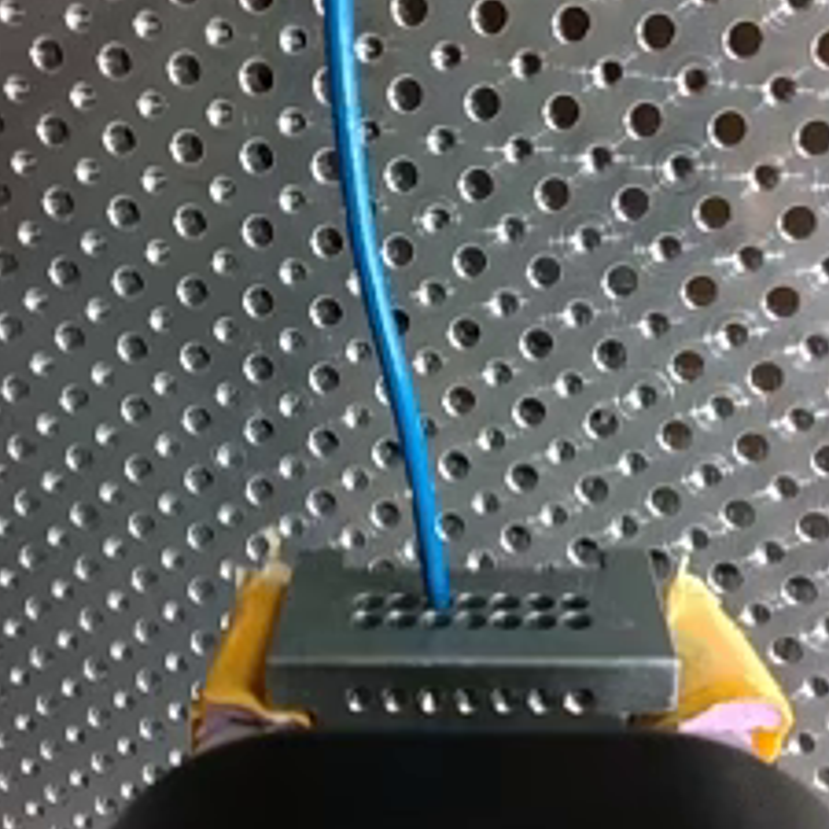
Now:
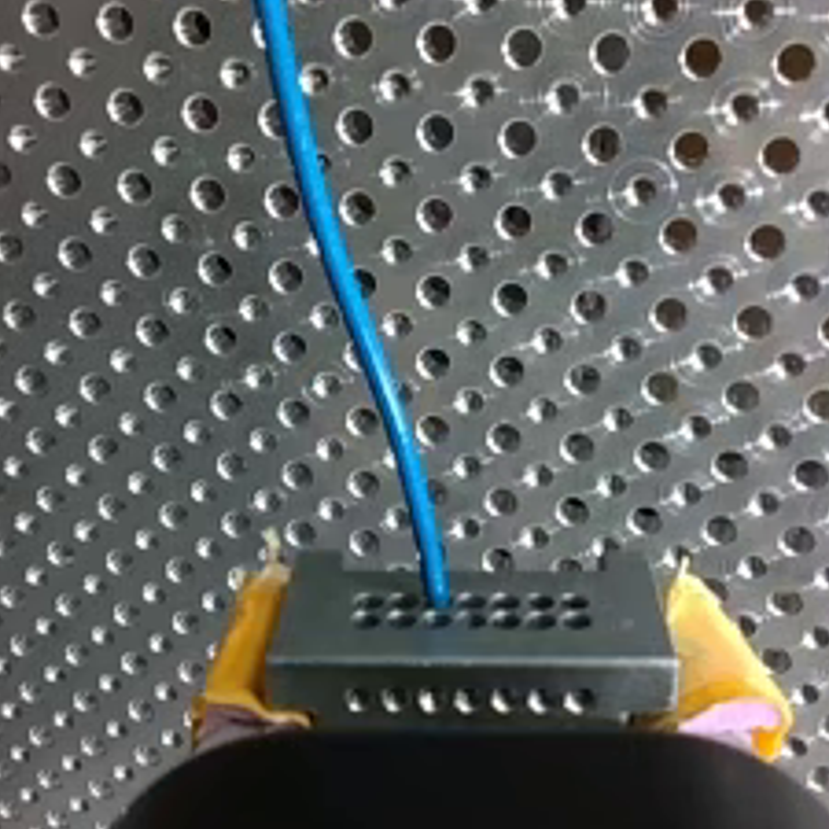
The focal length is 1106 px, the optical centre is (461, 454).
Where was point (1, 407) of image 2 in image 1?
out of view
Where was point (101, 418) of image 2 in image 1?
[78, 427]
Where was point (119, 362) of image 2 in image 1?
[99, 376]
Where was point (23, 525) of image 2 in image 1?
[1, 525]
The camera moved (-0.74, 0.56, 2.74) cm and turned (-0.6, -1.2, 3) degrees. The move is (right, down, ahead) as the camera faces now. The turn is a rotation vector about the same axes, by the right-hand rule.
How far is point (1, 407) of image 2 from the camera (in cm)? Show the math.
Match in image 1: out of view, so can't triangulate
Depth ~ 33.4 cm
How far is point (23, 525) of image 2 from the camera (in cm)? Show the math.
Match in image 1: (1, 525)
Lens distortion: small
With the camera's turn undone = (1, 525) rotated by (0.6, 1.2, -3) degrees = (32, 536)
Shift in y = 536 - 525 = 11 px
Pixels from centre = 536 - 454 = 82 px
Depth = (focal length * move down - pixels from centre * move ahead) / shift = (1106 * 0.56 - 82 * 2.74) / 11 = (619.36 - 224.68) / 11 = 394.68 / 11 = 35.9 cm
